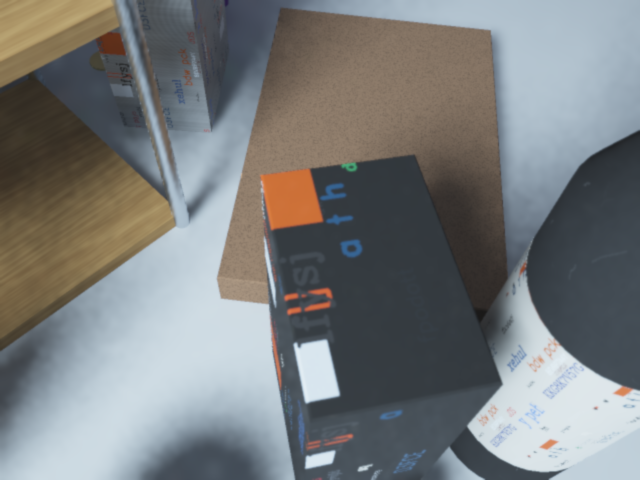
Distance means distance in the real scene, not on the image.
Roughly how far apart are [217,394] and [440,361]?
18.9 centimetres

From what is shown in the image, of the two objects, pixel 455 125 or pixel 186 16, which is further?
pixel 455 125

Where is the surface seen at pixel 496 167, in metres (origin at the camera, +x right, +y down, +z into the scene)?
(0.118, -0.049, 0.402)

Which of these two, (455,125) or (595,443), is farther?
(455,125)

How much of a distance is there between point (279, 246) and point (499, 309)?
9.8 cm

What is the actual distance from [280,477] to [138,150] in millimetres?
248

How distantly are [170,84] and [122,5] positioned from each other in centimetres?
15.1

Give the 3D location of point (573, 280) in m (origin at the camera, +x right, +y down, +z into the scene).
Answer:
(0.076, 0.012, 0.180)

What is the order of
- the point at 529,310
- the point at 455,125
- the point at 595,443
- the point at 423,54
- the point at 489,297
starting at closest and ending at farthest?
the point at 529,310, the point at 595,443, the point at 489,297, the point at 455,125, the point at 423,54

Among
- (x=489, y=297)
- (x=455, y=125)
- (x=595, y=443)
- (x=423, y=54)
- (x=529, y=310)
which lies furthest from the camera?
(x=423, y=54)

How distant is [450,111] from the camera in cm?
42.9

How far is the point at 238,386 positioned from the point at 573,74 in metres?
0.372

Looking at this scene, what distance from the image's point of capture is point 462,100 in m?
0.435

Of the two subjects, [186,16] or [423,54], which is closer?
[186,16]

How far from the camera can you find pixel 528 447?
261mm

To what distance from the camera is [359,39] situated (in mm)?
467

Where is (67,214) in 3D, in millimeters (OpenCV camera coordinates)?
(-163, -16, 386)

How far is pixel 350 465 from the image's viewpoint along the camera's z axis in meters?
0.231

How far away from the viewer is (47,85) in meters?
0.463

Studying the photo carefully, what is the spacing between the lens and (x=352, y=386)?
17.6 centimetres

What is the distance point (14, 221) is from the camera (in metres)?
0.382

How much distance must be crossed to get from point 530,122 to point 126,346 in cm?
33.5

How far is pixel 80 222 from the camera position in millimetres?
383
